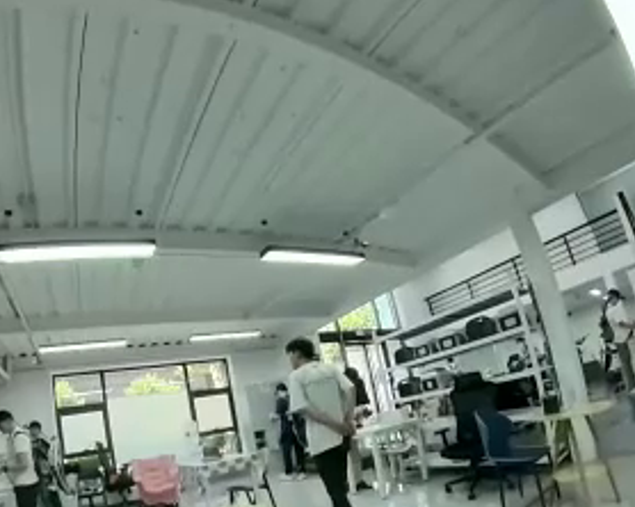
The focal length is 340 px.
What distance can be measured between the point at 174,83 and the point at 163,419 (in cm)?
441.5

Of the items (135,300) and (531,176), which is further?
(135,300)

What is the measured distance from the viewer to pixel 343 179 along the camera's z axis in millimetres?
3131

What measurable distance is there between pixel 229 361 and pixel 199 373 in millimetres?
499

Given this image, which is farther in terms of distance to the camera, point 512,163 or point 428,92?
point 512,163

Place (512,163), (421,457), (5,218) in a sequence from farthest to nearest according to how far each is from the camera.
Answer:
(421,457)
(512,163)
(5,218)

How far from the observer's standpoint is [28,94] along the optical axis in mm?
1497

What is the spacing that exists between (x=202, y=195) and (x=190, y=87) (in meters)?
0.995

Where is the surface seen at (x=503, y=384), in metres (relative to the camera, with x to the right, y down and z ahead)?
(2.014, 1.241, 3.374)

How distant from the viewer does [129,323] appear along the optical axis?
4.006m

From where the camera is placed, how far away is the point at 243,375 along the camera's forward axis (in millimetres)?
4982

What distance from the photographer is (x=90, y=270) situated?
308.8cm

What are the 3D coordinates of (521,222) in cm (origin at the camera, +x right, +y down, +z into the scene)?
(226.2, -44.1, 387.0)

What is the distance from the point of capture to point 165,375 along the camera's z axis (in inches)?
182.44

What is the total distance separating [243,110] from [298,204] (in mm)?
1203

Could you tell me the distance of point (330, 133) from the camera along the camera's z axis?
8.528ft

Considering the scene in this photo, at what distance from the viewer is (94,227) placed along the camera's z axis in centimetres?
260.3

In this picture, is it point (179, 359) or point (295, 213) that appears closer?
point (295, 213)

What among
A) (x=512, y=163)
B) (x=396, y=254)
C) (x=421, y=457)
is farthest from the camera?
(x=396, y=254)

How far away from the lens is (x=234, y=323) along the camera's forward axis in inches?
196.80

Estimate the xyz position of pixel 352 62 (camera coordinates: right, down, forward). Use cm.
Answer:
(20.5, -100.5, 187.4)

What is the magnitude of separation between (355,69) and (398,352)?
347.4 cm

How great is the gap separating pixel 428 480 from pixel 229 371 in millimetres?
3218
